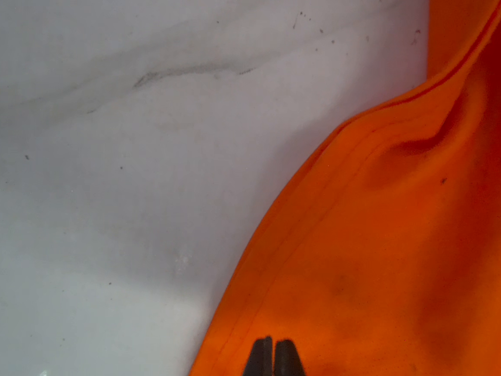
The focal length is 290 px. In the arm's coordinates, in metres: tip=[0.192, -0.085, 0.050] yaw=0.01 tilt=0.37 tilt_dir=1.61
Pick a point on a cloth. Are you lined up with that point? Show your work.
Cloth: at (468, 261)
Going straight down, the gripper lands at: (278, 306)
Offset right in the image ≈ 0.069 m
Offset up in the image ≈ 0.026 m
Image right, in the arm's axes = (cos(yaw), sin(yaw)) = (cos(0.01), sin(0.01)) = (1.000, 0.010)
Image up, in the arm's axes = (-sin(yaw), cos(yaw)) = (-0.010, 1.000)
Move = offset right * image right + offset up * image up = 0.069 * (1.000, 0.010) + 0.026 * (-0.010, 1.000) = (0.069, 0.027) m
Goal = tip + move = (0.192, -0.085) + (0.069, 0.027) = (0.261, -0.058) m
Length of the move = sqrt(0.069^2 + 0.027^2) = 0.074 m
Lined up (within 0.02 m)? 0.074 >= 0.02, so no
